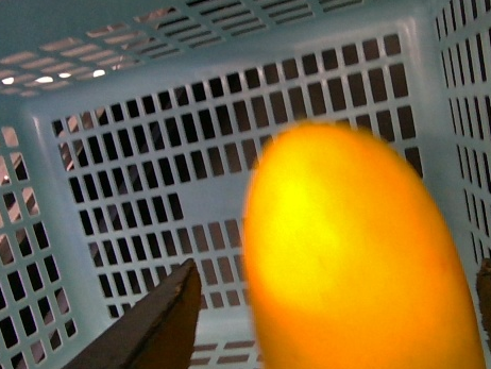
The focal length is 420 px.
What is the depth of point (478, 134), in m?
0.21
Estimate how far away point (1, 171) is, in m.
0.31
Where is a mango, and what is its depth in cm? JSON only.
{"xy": [354, 265], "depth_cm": 8.3}
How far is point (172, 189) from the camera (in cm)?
32.3
